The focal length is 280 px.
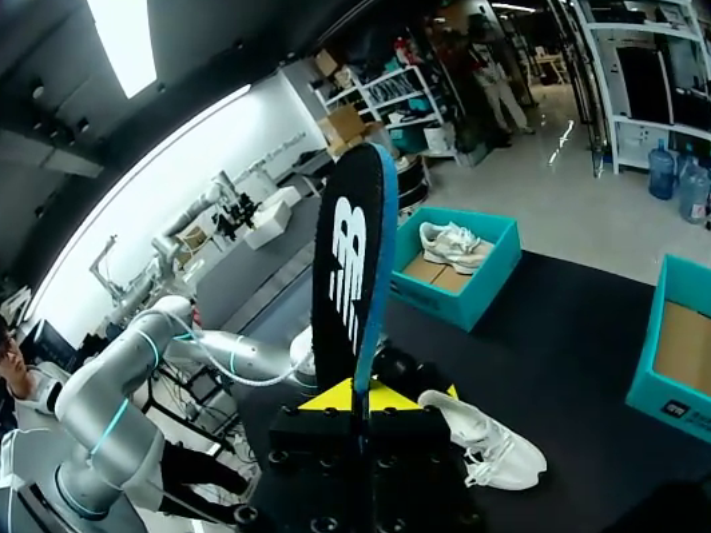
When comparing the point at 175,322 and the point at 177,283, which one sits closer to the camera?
the point at 175,322

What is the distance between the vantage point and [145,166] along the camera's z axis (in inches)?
130.59

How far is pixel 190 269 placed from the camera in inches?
142.35

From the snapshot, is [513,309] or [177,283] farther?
[177,283]

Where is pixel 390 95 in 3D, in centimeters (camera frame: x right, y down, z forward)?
(45.9, -230.1, 325.1)

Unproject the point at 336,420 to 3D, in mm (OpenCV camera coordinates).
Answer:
(-6, 49, 81)

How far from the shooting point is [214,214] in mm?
3556

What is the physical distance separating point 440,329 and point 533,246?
58.85 inches

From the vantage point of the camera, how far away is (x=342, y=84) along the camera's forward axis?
3972 millimetres

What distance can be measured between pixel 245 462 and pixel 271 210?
193.2cm

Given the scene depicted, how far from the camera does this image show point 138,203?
11.128ft

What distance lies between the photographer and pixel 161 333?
1.583ft

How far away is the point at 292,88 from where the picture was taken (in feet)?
13.797

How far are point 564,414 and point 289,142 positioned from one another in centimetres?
428.6

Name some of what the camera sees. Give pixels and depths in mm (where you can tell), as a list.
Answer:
- insole (352, 269)
- white shoe (491, 442): 354 mm

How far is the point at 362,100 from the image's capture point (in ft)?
13.067

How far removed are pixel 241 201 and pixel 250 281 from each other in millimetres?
488

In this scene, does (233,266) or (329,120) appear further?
(329,120)
